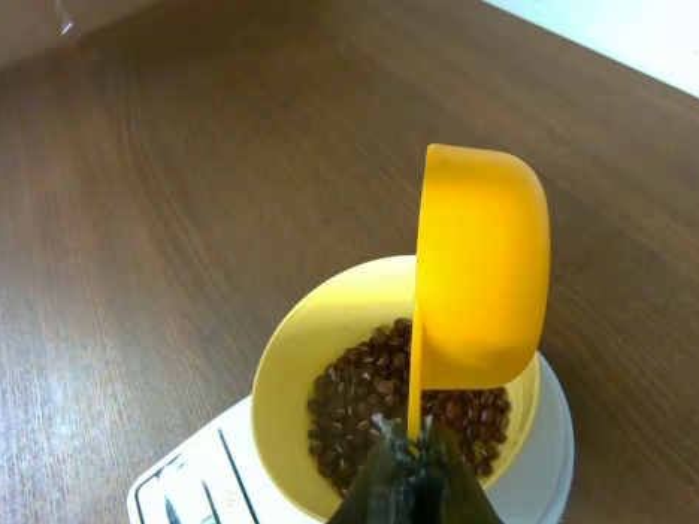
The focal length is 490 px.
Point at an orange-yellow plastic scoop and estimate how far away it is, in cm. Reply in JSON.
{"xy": [484, 218], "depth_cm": 10.4}
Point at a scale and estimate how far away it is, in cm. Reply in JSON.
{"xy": [206, 494], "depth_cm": 24.6}
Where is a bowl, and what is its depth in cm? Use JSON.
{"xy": [362, 299], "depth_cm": 24.1}
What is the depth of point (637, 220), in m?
0.330
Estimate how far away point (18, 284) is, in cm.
40.2
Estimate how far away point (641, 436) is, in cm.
24.6
